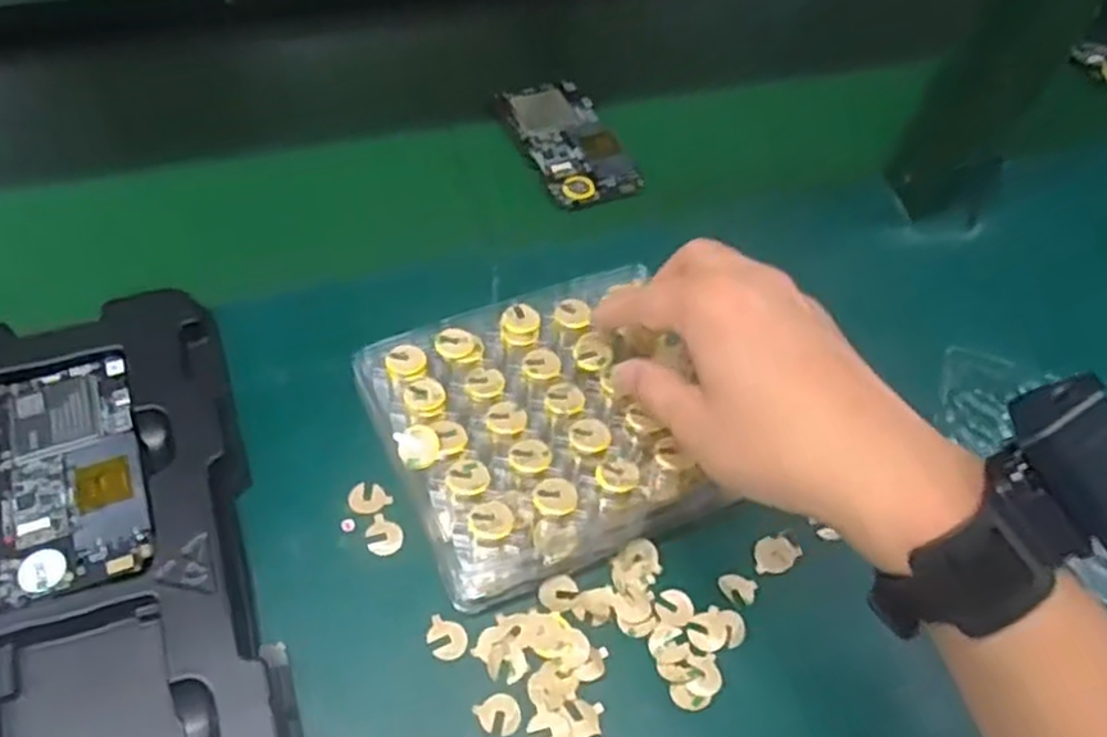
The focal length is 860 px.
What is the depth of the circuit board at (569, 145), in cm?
59.5
